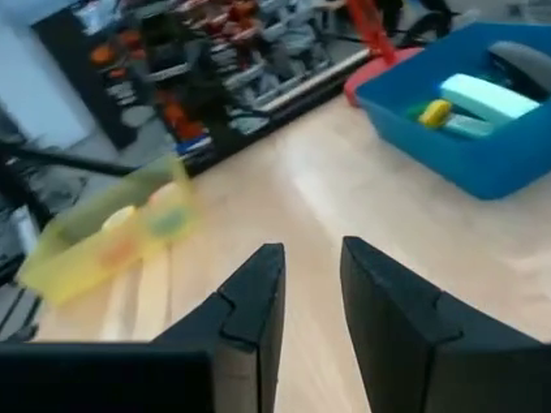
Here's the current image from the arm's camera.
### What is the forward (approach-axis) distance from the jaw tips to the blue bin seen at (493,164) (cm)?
22.6 centimetres.

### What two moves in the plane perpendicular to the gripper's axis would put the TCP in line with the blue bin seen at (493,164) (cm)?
16.9 centimetres to the right, 5.1 centimetres down.

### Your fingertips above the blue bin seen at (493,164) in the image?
No.

